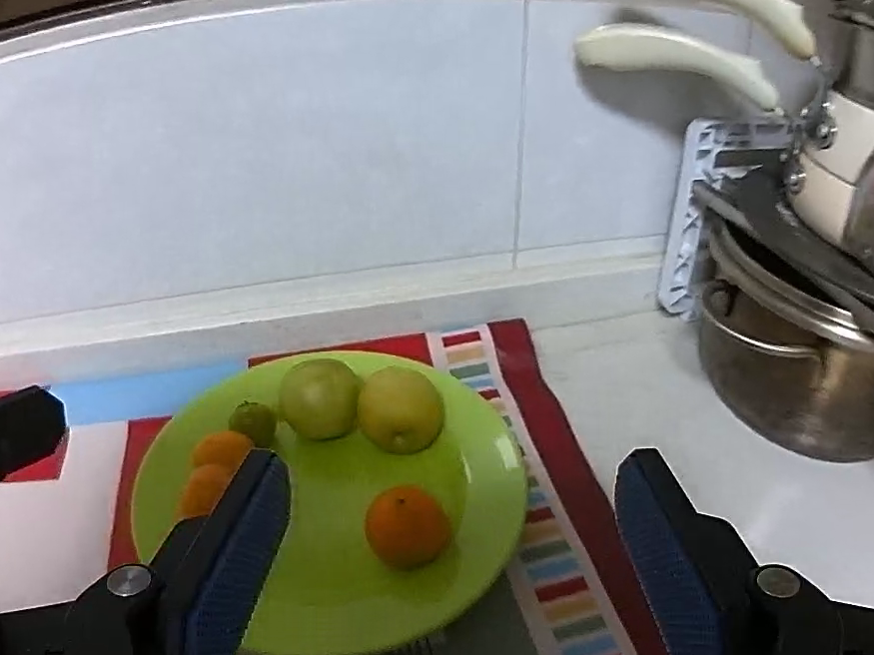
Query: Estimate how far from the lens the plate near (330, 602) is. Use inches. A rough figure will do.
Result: around 10 in
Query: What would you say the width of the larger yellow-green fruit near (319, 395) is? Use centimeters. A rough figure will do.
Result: around 5 cm
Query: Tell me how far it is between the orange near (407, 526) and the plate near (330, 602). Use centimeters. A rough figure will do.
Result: around 5 cm
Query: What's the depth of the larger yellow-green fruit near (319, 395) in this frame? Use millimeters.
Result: around 346 mm
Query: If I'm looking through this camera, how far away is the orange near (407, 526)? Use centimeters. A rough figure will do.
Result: around 28 cm
